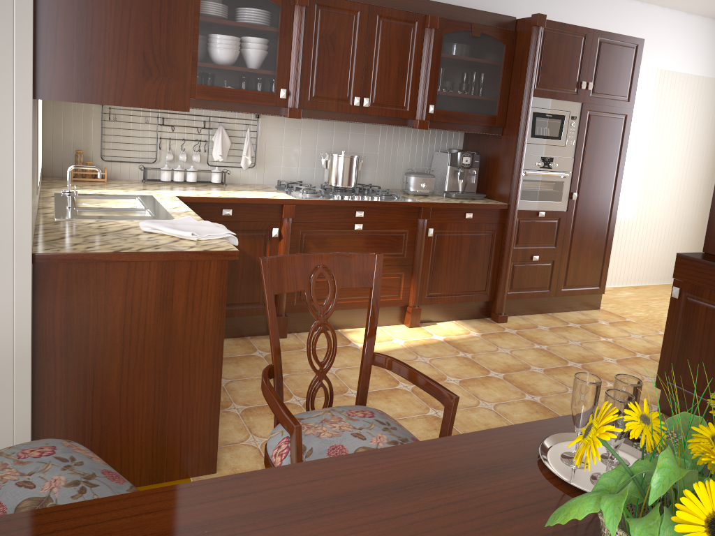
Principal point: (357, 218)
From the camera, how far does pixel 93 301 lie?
6.23ft

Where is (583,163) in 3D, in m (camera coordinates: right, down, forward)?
(1.60, -0.39, 4.38)

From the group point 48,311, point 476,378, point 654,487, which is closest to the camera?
point 654,487

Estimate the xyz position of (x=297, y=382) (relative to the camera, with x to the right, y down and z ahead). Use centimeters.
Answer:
(-29, 79, 299)

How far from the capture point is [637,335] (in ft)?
13.8

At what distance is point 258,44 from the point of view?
11.0 ft

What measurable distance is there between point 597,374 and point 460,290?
39.8 inches

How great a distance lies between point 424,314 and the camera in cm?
404

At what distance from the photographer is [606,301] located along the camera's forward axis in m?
5.06

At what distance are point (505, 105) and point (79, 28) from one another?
2971 mm

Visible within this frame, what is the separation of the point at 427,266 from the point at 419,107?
3.32ft

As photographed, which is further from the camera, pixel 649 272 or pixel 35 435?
pixel 649 272

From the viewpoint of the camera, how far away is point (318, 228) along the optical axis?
3569mm

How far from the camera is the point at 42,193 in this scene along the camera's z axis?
2849 millimetres

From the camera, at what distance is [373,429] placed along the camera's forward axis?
1374 mm

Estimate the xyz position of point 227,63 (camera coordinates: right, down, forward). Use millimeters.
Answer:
(-691, -830, 3294)

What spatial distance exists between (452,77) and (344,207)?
3.65ft

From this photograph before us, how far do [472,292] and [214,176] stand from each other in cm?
186

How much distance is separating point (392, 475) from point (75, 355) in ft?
4.40

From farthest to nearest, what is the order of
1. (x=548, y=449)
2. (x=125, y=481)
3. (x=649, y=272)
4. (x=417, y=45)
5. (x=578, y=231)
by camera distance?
1. (x=649, y=272)
2. (x=578, y=231)
3. (x=417, y=45)
4. (x=125, y=481)
5. (x=548, y=449)

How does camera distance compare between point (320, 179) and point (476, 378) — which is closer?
point (476, 378)

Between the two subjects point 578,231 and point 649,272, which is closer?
point 578,231

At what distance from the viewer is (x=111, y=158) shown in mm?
3556
